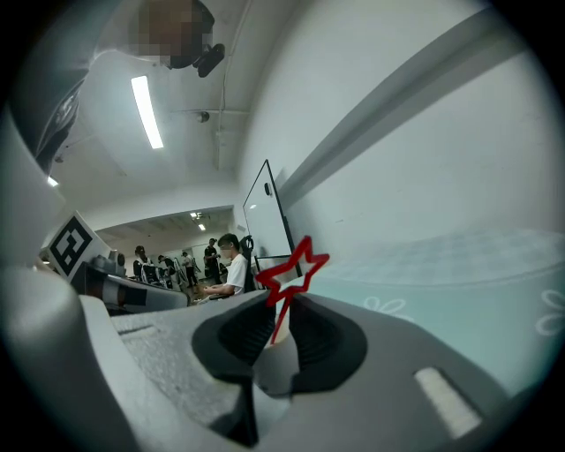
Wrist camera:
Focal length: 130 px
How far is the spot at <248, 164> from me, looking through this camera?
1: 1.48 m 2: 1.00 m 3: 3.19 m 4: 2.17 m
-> 4
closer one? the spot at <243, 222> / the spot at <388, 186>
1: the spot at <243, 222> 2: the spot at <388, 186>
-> 2
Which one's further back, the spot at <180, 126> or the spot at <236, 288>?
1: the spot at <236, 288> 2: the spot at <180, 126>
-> 2
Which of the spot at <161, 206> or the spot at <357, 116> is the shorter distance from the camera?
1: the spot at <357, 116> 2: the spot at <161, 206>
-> 1
